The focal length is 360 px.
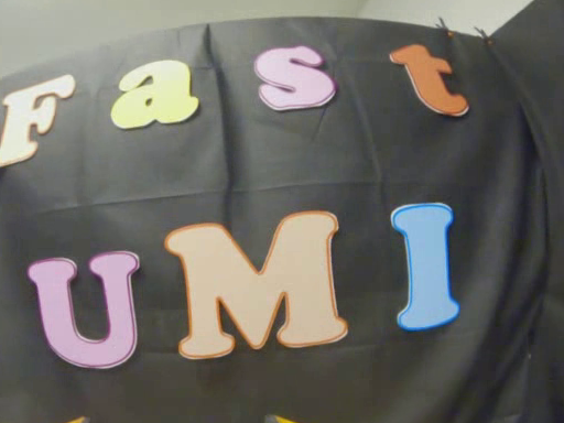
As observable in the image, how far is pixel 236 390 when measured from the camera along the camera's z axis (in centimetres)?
63.6

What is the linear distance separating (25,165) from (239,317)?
2.369 ft

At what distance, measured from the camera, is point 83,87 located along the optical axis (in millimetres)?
874

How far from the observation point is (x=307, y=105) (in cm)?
84.7

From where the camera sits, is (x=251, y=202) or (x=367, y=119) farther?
(x=367, y=119)

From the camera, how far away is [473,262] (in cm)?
74.4

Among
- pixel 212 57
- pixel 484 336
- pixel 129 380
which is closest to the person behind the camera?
pixel 129 380

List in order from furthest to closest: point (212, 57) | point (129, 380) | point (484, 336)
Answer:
point (212, 57) > point (484, 336) > point (129, 380)

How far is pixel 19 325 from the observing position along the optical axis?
64.6 centimetres

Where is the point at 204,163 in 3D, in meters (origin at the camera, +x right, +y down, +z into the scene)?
(-0.165, -0.124, 0.778)

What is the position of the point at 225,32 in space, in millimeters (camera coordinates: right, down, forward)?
(-119, -612, 934)

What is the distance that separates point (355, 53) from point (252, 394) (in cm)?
100.1

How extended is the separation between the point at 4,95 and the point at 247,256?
3.317 ft

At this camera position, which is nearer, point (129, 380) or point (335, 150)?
point (129, 380)

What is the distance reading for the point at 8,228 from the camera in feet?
2.37

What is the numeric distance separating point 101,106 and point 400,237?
81.6 cm

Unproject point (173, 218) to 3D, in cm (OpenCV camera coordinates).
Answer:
(-22.4, 1.4, 73.0)

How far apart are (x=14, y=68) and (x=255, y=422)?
1.51 metres

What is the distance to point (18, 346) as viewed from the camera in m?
0.63

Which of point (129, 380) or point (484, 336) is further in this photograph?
point (484, 336)

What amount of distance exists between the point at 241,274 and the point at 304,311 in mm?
150

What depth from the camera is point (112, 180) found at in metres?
0.76

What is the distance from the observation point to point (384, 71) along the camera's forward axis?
34.94 inches
